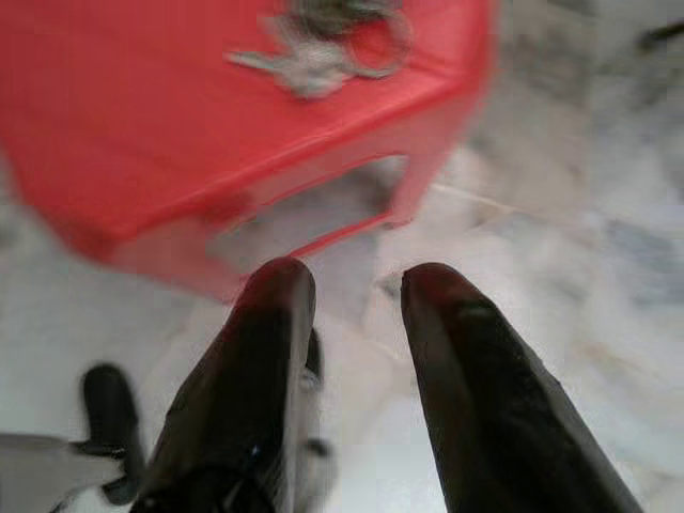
Q: i need the depth for the stool near (128, 129)
Use cm. No need to be exact.
A: Roughly 21 cm.
Q: i need the depth for the keys near (321, 49)
Use cm. No need to be exact.
A: Roughly 21 cm.
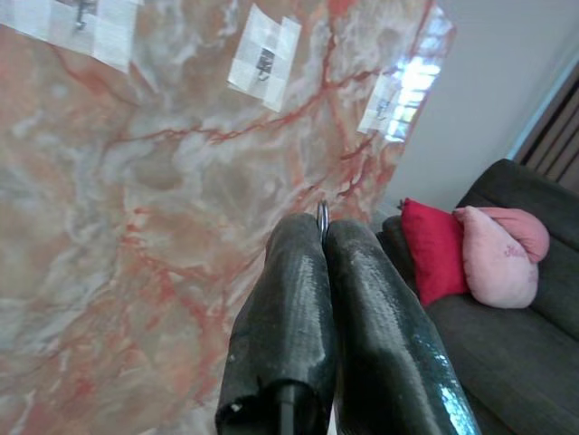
Q: i need the depth for the point at (109, 409)
Use cm. No need to be exact.
A: Roughly 55 cm.
Q: i need the depth for the point at (156, 113)
Use cm. No need to be exact.
A: Roughly 39 cm.
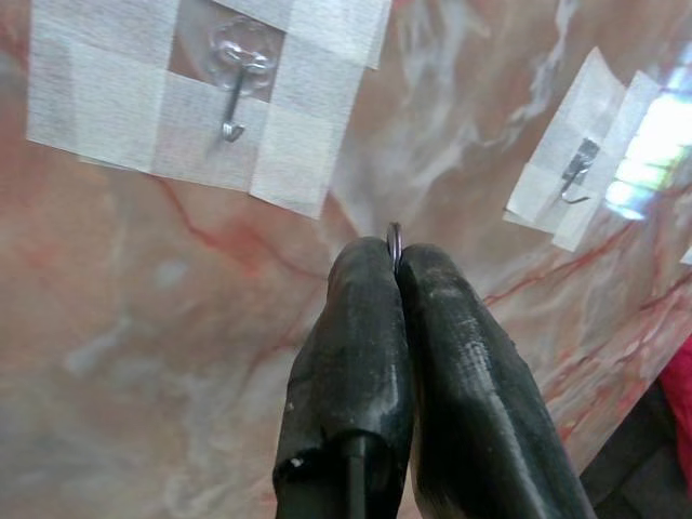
Q: i need the depth for the point at (383, 183)
Use cm. No need to be exact.
A: Roughly 20 cm.
Q: i need the depth for the point at (483, 89)
Use cm. No need to be exact.
A: Roughly 20 cm.
